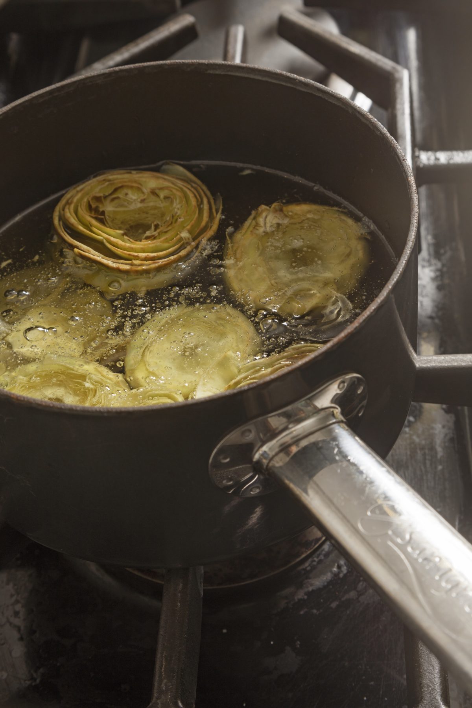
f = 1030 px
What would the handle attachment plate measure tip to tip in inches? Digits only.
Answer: 2.5
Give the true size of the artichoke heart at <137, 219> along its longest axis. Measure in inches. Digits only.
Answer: 3.1
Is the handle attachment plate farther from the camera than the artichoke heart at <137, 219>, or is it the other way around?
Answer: artichoke heart
